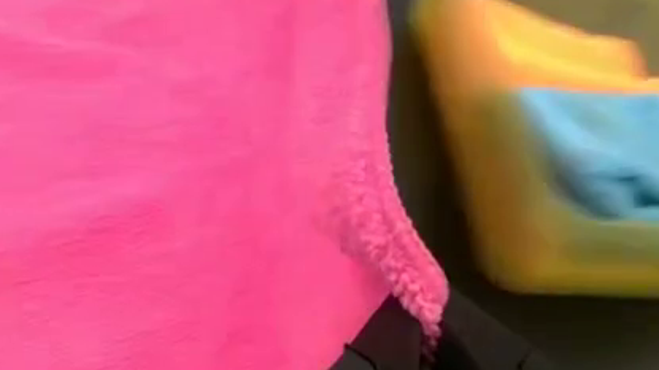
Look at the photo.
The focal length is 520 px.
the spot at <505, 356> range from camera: 69 mm
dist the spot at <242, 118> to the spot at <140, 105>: 45 mm
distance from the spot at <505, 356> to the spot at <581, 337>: 193 mm
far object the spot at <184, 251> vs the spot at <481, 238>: The spot at <481, 238>
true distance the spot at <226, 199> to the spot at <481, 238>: 118 mm
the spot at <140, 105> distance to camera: 242 mm
